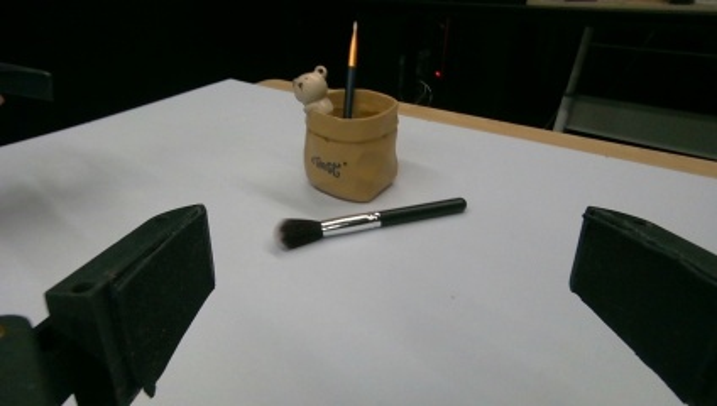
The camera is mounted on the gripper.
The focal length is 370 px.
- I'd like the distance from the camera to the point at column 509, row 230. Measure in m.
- Approximately 0.280m.
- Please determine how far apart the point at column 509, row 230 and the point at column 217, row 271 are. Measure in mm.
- Approximately 217mm.
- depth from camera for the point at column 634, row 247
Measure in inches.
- Approximately 2.9in.
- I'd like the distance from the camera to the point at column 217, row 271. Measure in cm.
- Approximately 25.5cm.
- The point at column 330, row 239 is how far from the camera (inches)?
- Approximately 11.0in.
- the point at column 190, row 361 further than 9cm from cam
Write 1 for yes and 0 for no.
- 1
